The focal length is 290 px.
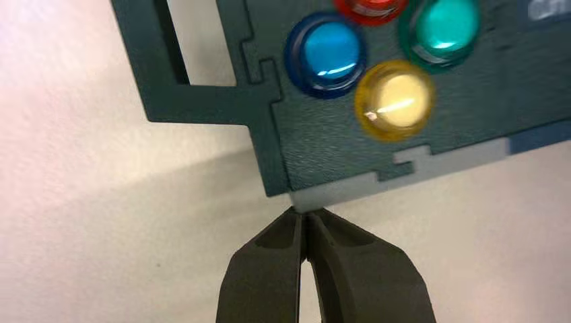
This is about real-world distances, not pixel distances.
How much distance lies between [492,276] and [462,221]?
59 millimetres

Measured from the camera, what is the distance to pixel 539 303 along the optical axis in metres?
0.249

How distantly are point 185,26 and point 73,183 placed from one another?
0.420 ft

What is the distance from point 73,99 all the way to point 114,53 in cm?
4.0

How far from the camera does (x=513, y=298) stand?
24.6 cm

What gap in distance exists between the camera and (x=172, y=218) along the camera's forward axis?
20.3cm

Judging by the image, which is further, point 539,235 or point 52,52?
point 539,235

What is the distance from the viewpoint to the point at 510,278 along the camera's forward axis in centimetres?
24.2

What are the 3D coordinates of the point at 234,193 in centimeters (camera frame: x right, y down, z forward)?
(-3.5, 2.2, 20.5)

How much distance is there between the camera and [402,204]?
0.222 meters

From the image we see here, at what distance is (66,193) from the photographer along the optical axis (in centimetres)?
19.3

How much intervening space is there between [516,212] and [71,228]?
1.097ft

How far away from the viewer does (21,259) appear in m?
0.197

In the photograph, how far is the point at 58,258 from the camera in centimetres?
19.9

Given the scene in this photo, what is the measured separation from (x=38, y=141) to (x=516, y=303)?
387mm

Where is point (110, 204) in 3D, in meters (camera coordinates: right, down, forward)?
(-0.119, 0.029, 0.197)

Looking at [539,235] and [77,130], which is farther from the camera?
[539,235]

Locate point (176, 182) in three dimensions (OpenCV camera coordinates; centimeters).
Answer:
(-7.4, 1.4, 20.0)

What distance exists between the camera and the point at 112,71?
0.613ft

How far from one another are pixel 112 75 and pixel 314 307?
0.219m

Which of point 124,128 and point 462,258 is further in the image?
point 462,258
